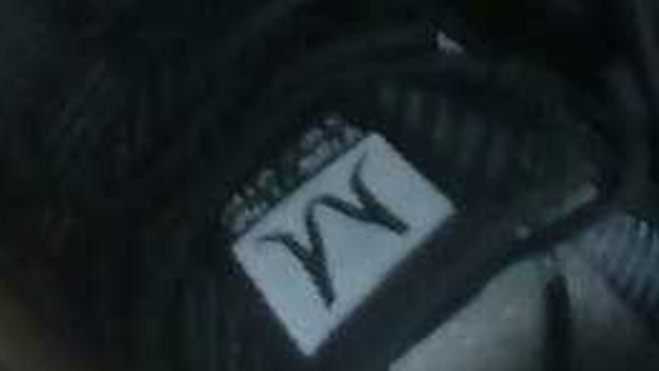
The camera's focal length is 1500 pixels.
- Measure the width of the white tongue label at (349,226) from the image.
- about 2.6 centimetres
